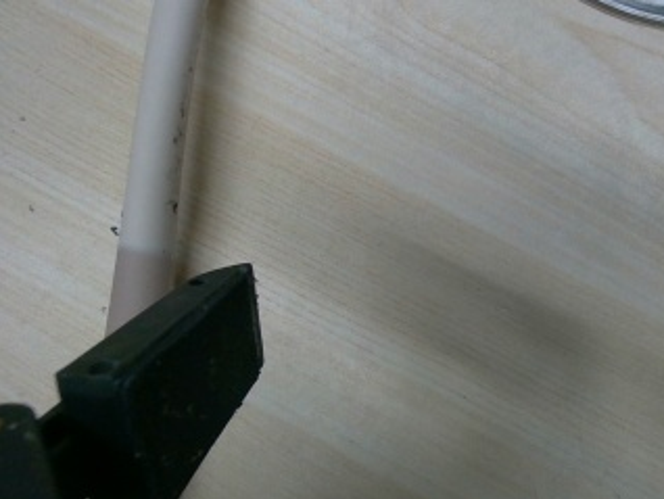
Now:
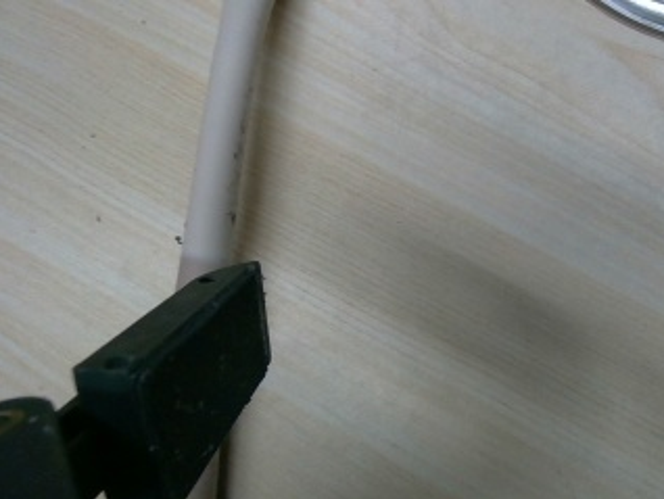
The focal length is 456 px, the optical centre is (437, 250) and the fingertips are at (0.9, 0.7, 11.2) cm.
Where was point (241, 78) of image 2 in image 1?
[179, 56]
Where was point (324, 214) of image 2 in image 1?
[274, 201]
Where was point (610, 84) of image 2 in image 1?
[571, 66]
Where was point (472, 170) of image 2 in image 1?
[429, 155]
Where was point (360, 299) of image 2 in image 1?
[313, 291]
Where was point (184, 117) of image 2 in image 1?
[122, 99]
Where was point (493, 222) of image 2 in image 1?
[451, 209]
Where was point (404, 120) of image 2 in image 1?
[357, 102]
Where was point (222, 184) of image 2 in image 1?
[161, 170]
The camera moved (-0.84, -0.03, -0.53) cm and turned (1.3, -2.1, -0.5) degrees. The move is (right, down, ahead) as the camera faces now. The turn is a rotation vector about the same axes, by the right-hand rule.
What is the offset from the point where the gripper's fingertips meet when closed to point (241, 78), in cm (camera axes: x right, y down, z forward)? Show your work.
Match in image 1: (179, 56)
Lens distortion: small
Without the rotation = (179, 56) rotated by (-1.3, 2.1, 0.5) degrees = (204, 70)
Disparity in x = 204 − 241 = -37 px
Pixels from centre = 204 − 437 = -233 px
Depth = (focal length × move right − pixels from centre × move ahead) ÷ disparity = (456 × (-0.84) − (-233) × (-0.53)) ÷ (-37) = (-383.04 − 123.49) ÷ (-37) = -506.53 ÷ (-37) = 13.7 cm
Right of the camera = (x − centre x) × depth ÷ focal length = (241 − 437) × 13.7 ÷ 456 = -5.9 cm
Down from the camera = (y − centre y) × depth ÷ focal length = (78 − 250) × 13.7 ÷ 456 = -5.2 cm
Offset = (right, down, depth) − fingertips = (-5.9, -5.2, 13.7) − (0.9, 0.7, 11.2) = (-6.8, -5.9, 2.5) cm
Would closing now pinch that exact spot? no
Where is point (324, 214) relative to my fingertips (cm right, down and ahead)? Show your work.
Match in image 1: (274, 201)
Lens distortion: small
Without the rotation = (274, 201) rotated by (-1.3, 2.1, 0.5) degrees = (293, 211)
Disparity in x = 293 − 324 = -31 px
Pixels from centre = 293 − 437 = -144 px
Depth = (focal length × move right − pixels from centre × move ahead) ÷ disparity = (456 × (-0.84) − (-144) × (-0.53)) ÷ (-31) = (-383.04 − 76.32) ÷ (-31) = -459.36 ÷ (-31) = 14.8 cm
Right of the camera = (x − centre x) × depth ÷ focal length = (324 − 437) × 14.8 ÷ 456 = -3.7 cm
Down from the camera = (y − centre y) × depth ÷ focal length = (214 − 250) × 14.8 ÷ 456 = -1.2 cm
Offset = (right, down, depth) − fingertips = (-3.7, -1.2, 14.8) − (0.9, 0.7, 11.2) = (-4.6, -1.9, 3.6) cm
Would closing now pinch that exact spot? no
